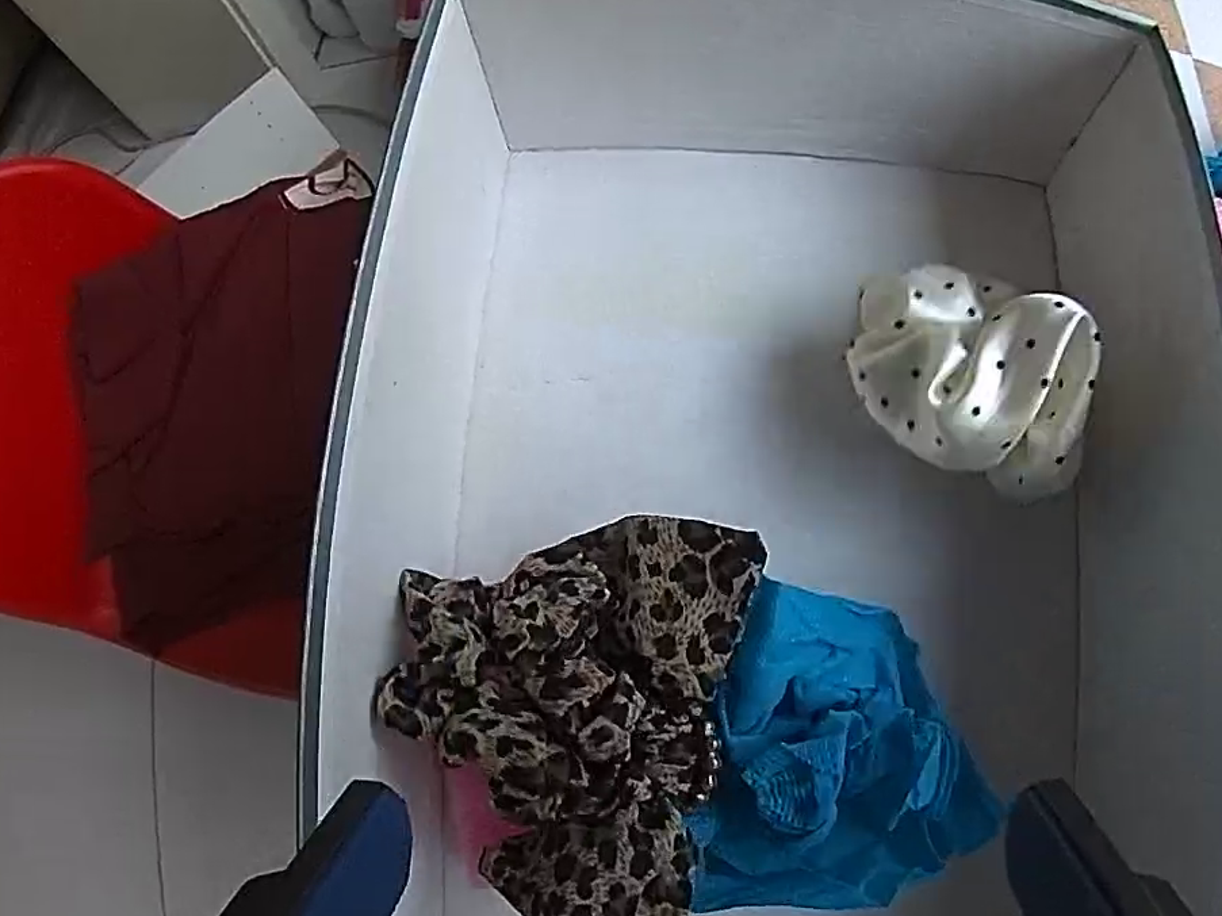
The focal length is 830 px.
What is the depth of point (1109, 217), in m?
0.224
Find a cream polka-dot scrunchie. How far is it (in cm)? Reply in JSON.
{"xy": [979, 375], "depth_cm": 19.5}
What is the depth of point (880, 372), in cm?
21.1
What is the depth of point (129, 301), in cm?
47.5
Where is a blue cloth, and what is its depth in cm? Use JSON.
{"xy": [830, 743], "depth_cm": 20.2}
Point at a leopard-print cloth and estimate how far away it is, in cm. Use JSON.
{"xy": [577, 702], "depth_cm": 19.0}
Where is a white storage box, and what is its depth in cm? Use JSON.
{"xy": [1144, 296], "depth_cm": 20.6}
